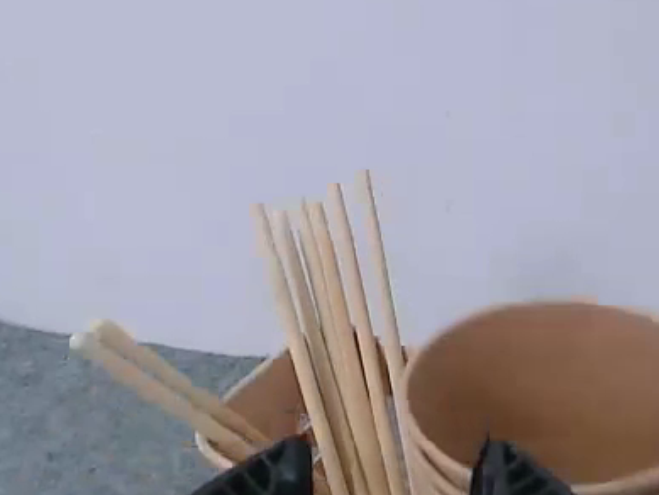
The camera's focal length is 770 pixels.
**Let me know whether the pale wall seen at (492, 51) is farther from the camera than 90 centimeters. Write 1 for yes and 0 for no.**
0

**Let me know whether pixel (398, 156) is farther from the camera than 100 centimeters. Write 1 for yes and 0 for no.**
0

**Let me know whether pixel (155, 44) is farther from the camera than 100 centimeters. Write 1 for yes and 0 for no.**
0

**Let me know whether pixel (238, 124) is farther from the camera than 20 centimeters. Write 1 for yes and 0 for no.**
1

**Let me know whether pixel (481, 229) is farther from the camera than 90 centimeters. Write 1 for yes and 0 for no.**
0

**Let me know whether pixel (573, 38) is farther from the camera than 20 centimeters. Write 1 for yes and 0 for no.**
1

